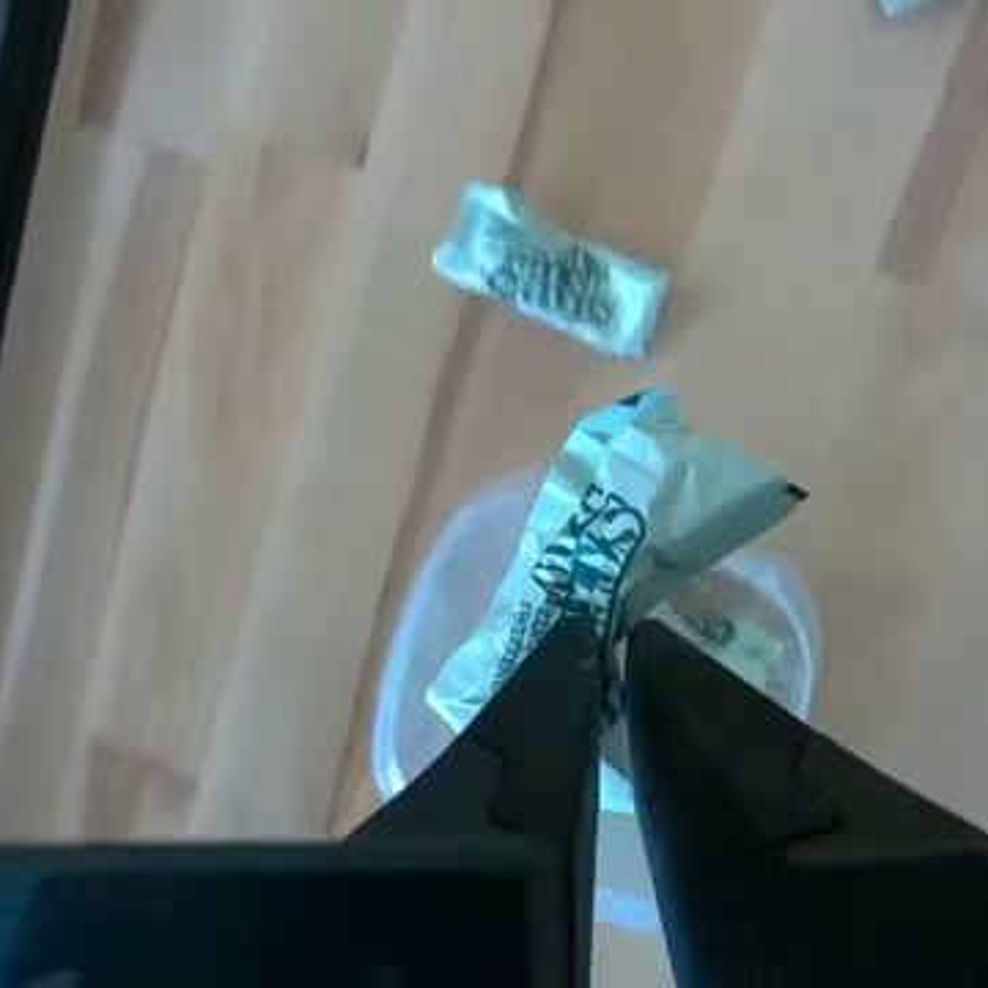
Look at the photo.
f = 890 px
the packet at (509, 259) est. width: 2 cm
